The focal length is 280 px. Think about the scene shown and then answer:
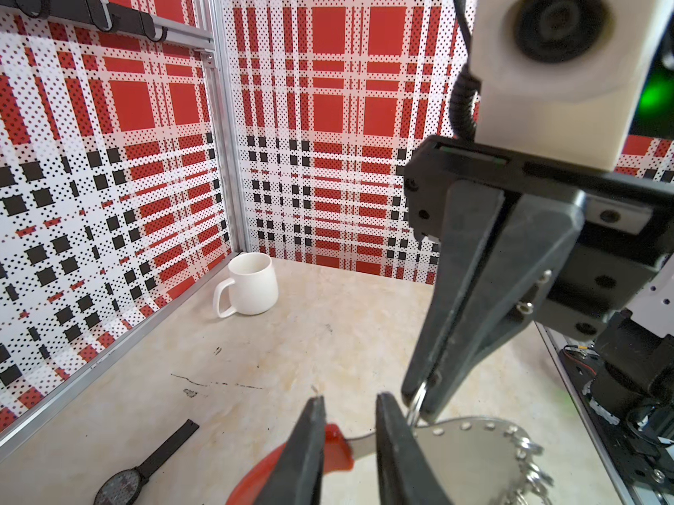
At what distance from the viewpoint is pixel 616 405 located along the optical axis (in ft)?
1.16

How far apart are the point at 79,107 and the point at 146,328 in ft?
1.14

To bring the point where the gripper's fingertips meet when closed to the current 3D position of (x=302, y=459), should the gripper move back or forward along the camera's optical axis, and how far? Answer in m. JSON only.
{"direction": "back", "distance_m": 0.025}

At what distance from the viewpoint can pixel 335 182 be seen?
2.260 ft

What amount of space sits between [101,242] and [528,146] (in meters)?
0.60

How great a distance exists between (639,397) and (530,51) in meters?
0.48

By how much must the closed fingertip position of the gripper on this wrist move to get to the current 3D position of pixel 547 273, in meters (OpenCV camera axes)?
(0.074, -0.043, 0.007)

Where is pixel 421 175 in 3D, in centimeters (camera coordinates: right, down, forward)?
(3.8, -3.3, 12.7)

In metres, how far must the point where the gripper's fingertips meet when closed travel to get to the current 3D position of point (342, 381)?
0.37

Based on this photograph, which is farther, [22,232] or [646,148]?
[646,148]

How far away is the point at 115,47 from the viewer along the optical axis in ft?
1.48

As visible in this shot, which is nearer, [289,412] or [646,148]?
[289,412]

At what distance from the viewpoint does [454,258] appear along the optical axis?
10.1 centimetres

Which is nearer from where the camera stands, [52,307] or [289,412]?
[289,412]

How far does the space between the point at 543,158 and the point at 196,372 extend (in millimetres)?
501

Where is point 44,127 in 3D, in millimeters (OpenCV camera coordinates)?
(-381, -153, 391)

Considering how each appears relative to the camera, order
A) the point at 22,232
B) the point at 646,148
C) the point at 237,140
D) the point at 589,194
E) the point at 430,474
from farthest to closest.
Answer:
the point at 237,140 > the point at 646,148 > the point at 22,232 > the point at 589,194 > the point at 430,474

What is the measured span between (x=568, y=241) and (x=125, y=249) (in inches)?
25.03

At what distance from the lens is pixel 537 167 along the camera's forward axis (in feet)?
0.35

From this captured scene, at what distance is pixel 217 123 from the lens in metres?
0.68

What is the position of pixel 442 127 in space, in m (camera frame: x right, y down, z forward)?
(0.219, -0.241, 0.575)

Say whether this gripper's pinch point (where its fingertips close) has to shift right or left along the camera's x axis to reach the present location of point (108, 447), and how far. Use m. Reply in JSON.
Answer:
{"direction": "left", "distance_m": 0.281}

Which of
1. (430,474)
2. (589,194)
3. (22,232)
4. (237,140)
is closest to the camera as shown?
(430,474)

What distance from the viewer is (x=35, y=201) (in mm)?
399

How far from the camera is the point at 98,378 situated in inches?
17.47

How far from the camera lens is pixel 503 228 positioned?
98mm

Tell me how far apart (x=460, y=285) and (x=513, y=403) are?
428mm
